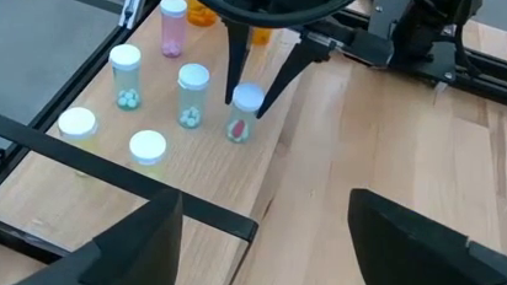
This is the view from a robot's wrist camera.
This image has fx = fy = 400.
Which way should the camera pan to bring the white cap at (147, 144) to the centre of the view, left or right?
left

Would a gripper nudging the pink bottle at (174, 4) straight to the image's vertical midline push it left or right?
right

